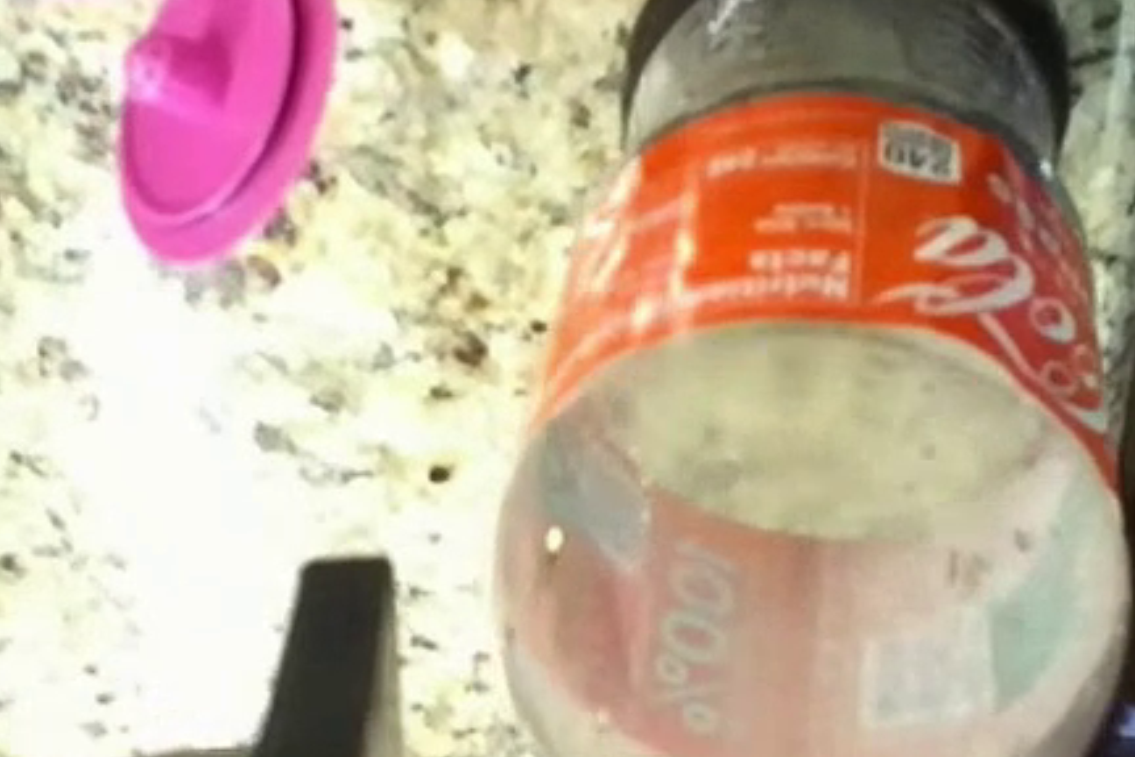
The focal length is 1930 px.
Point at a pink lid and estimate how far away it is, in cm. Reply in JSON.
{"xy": [235, 53], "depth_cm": 28.1}
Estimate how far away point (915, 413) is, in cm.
20.5
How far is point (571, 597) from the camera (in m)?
0.205
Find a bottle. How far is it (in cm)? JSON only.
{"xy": [807, 513], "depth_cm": 20.0}
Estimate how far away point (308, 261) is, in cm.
38.9
